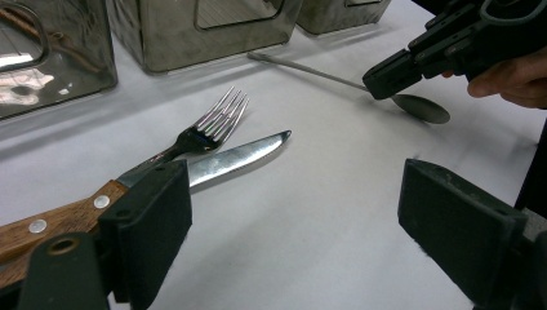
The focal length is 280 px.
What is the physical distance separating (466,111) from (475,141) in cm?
4.8

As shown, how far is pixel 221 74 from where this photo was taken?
0.225 meters

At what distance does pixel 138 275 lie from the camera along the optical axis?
6.5 cm

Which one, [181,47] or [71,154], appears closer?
[71,154]

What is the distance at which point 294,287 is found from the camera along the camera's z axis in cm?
14.0

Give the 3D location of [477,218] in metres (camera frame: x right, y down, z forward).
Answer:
(0.049, 0.015, 0.066)

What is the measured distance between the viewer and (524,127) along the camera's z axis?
0.315 meters

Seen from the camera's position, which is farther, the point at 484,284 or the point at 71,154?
the point at 71,154

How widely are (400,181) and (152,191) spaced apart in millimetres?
183

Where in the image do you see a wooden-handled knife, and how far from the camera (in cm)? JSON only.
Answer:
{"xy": [239, 155], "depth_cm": 17.6}

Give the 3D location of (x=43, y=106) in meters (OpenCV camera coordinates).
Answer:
(-0.131, -0.028, 0.158)

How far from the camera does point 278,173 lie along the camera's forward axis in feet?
0.591

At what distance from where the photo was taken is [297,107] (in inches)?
8.90

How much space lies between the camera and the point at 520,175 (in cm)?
25.5

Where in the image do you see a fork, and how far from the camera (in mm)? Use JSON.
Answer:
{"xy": [216, 122], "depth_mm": 192}

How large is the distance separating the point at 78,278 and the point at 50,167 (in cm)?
12.3

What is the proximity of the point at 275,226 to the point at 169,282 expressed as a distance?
0.196 feet

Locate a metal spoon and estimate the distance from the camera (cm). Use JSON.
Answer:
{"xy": [423, 109], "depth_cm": 25.4}

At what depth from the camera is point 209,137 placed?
18.1 cm

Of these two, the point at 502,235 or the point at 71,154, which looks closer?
the point at 502,235
